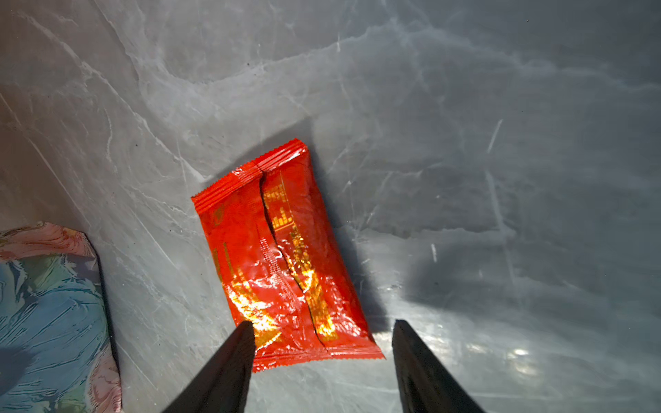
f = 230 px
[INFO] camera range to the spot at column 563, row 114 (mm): 75
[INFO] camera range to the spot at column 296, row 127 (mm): 117
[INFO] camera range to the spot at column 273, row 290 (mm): 116
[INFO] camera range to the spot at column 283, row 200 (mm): 111
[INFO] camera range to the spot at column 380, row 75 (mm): 96
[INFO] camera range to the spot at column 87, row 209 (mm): 226
